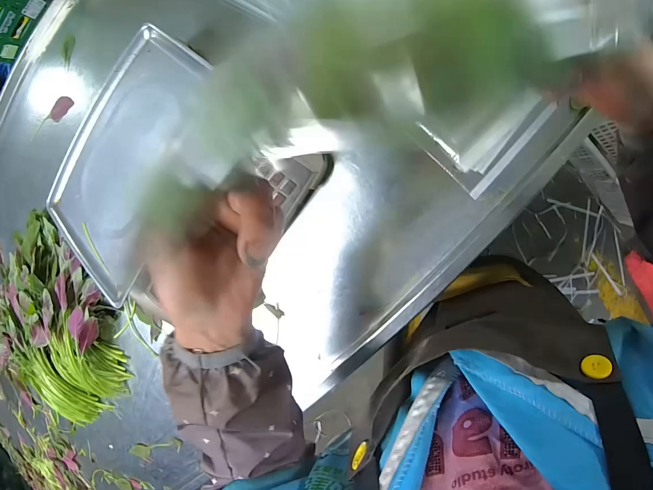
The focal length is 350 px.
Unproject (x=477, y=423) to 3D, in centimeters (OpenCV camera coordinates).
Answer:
(9.5, 11.5, 18.9)

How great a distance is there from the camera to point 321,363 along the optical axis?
1.638 ft

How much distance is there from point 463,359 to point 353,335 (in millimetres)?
262

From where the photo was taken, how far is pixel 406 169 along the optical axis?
1.470 ft

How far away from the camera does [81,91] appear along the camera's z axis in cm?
55.5

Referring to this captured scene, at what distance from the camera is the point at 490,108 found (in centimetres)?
40.6

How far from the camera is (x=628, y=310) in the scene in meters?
1.013

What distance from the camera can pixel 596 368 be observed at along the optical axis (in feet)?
0.558

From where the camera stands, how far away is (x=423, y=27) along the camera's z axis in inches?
15.66

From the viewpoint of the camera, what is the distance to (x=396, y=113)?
43.3 cm

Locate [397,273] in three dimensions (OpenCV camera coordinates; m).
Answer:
(0.096, 0.038, 0.463)

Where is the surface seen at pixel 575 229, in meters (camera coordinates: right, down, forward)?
(0.932, -0.062, 1.071)

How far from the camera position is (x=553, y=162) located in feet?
1.229

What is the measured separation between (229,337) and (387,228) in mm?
301
